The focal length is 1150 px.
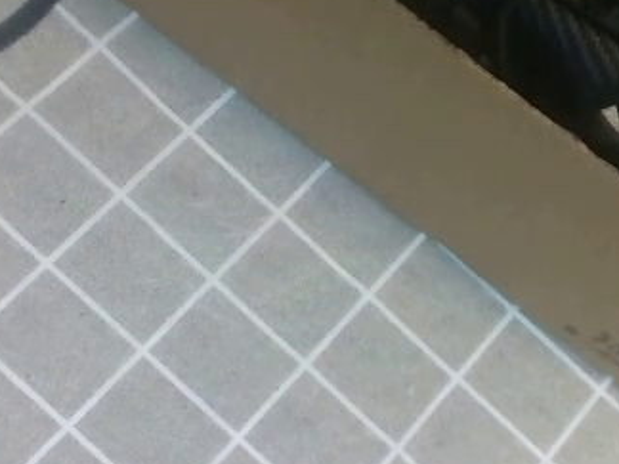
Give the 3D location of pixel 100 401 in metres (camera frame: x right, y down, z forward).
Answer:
(-0.076, 0.062, 0.416)

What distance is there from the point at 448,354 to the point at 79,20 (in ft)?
0.646

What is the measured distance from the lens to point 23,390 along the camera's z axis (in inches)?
16.17

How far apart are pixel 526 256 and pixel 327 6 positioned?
0.404 feet

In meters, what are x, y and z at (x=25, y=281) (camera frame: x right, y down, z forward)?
(-0.104, 0.018, 0.424)

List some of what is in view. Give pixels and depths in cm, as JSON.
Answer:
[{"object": "box", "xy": [493, 214], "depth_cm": 42.0}]

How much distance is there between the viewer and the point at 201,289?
0.439m

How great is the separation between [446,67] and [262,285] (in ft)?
0.409

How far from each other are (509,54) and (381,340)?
120 mm

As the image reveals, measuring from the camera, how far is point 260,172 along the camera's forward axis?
1.513 ft

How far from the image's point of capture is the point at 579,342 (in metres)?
0.460

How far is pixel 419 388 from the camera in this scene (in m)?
0.446

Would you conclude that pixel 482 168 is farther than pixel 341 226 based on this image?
No

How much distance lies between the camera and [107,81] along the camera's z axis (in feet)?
1.503

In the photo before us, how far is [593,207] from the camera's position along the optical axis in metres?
0.378

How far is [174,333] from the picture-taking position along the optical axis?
431mm

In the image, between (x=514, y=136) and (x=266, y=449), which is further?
(x=266, y=449)
